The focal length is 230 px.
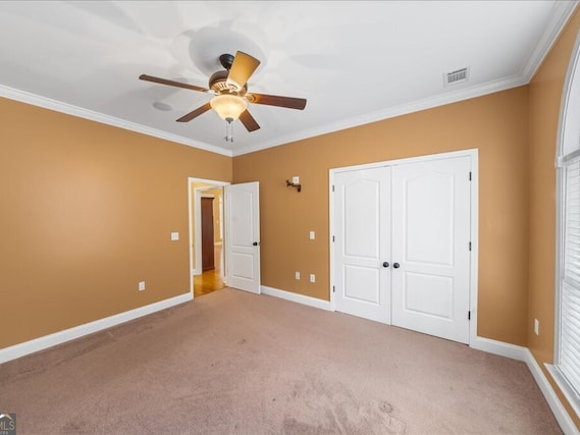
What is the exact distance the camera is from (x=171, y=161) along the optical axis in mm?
3539

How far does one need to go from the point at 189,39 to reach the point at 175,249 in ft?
9.54

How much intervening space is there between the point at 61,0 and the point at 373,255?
350 centimetres

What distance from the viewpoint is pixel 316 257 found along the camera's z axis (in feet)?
11.7

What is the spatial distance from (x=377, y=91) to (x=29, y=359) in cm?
443

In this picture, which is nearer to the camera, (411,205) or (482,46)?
(482,46)

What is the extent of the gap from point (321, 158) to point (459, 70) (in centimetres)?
173

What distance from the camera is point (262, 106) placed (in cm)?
271

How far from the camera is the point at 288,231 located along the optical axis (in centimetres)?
384

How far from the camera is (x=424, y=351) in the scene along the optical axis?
2439mm

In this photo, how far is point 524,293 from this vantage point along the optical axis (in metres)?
2.31

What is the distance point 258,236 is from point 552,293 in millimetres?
3382

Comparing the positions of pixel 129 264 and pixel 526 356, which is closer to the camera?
pixel 526 356

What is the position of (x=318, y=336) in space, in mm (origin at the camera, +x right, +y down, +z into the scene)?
(319, 1381, 2706)

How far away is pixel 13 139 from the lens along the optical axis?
2145mm

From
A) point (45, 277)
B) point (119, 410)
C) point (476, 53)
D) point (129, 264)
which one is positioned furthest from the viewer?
point (129, 264)

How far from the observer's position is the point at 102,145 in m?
2.78

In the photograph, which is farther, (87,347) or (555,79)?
(87,347)

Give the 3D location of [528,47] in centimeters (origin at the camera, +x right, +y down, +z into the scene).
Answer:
(182, -131, 188)

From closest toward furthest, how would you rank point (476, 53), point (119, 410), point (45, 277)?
point (119, 410)
point (476, 53)
point (45, 277)

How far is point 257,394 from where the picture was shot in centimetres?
181

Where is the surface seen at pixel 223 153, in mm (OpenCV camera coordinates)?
(-1283, -1230, 4353)

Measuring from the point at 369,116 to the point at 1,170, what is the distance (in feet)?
13.1
